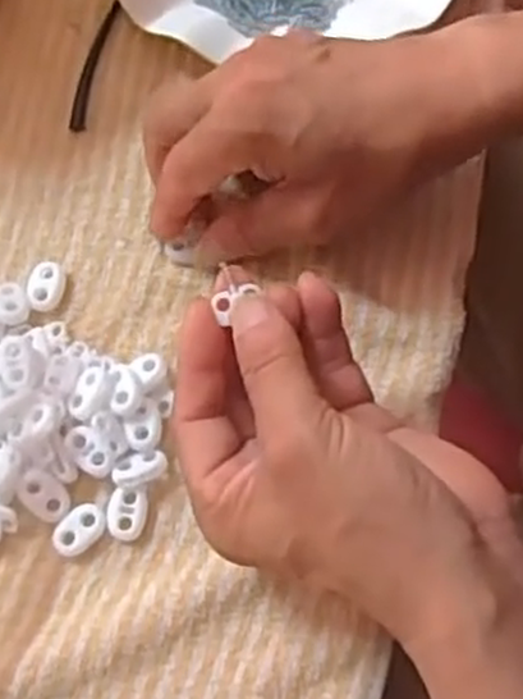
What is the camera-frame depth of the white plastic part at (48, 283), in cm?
39.3
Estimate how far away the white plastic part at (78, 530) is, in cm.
36.2
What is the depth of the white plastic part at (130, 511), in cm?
36.2
